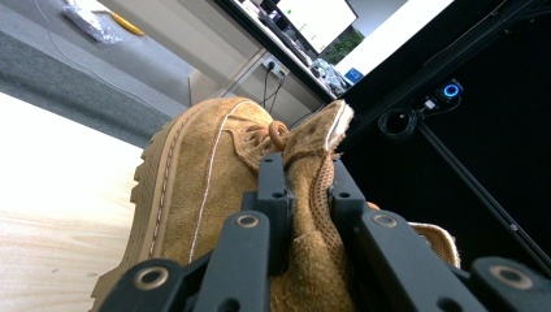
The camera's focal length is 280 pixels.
Figure out whether the spot at pixel (92, 133) or the spot at pixel (211, 189) is nearer the camera.
Options: the spot at pixel (211, 189) | the spot at pixel (92, 133)
the spot at pixel (211, 189)
Which is the more faraway one, the spot at pixel (364, 177) or the spot at pixel (309, 138)?
Options: the spot at pixel (309, 138) | the spot at pixel (364, 177)
the spot at pixel (364, 177)
Find the depth of the spot at pixel (377, 90).
Options: 54.7 inches | 149.0 inches | 90.3 inches
54.7 inches
